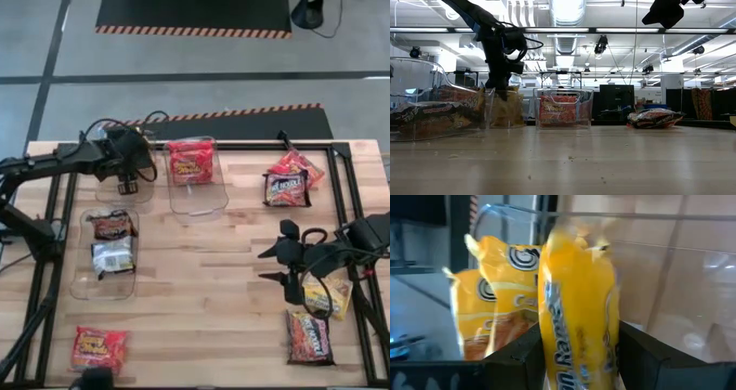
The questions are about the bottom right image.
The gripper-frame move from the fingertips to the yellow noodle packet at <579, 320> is 0 cm to the left, 2 cm up and 3 cm back.
